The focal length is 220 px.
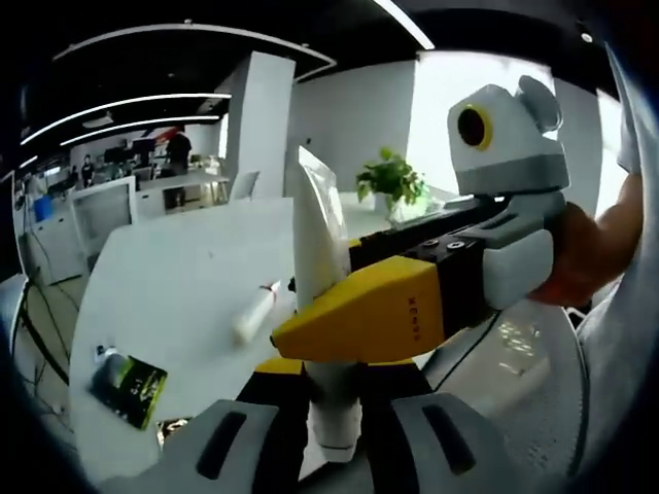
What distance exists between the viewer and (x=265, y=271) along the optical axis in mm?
530

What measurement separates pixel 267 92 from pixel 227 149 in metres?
1.025

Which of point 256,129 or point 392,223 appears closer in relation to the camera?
point 392,223

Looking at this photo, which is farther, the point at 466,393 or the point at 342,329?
the point at 466,393

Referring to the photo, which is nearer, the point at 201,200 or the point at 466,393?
the point at 466,393

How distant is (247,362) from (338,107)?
3398 millimetres

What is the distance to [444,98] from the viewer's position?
1857 millimetres

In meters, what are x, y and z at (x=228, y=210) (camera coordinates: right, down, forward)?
(-0.531, -0.183, 1.002)

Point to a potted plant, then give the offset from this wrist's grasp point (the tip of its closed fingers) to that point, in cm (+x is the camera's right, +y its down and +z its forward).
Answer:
(391, 180), offset (29.7, -38.5, 92.2)

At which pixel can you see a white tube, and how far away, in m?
(314, 226), 0.082 m

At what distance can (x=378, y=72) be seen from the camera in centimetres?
223.8

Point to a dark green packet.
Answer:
(129,383)

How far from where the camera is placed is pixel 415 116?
217.9 centimetres

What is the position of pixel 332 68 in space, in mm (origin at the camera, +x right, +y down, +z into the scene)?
(-24, -2883, 2668)

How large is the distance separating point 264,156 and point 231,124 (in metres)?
0.753

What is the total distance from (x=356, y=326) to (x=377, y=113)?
3.021m

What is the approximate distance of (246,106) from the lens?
2237mm

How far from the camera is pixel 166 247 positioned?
22.54 inches

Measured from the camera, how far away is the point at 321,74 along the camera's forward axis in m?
2.823

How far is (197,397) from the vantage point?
0.658 feet
